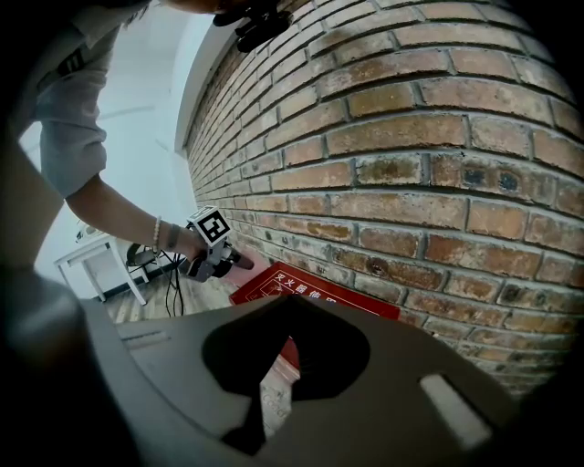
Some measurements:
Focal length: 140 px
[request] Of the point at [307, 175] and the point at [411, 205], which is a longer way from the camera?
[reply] The point at [307, 175].
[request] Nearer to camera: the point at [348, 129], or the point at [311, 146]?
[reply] The point at [348, 129].
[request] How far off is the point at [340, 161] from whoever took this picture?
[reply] 234 millimetres.
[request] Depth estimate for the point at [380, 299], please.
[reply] 259 millimetres.
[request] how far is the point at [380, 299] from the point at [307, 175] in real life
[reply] 324 millimetres.
